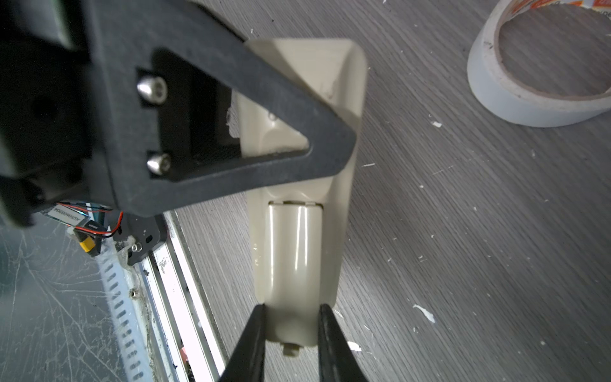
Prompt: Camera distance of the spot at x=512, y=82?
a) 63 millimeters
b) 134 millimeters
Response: b)

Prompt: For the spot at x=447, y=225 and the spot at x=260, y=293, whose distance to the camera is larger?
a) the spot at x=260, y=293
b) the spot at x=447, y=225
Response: b)

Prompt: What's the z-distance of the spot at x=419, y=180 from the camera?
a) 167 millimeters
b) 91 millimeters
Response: a)

